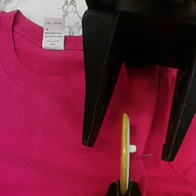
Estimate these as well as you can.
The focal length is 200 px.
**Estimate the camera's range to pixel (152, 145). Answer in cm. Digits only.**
16.4

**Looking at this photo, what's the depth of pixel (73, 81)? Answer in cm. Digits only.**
19.6

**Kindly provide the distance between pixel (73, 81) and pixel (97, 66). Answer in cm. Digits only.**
8.7

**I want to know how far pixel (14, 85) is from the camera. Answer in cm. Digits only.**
19.6

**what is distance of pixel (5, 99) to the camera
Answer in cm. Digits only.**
18.7

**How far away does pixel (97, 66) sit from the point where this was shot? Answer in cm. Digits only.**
11.3

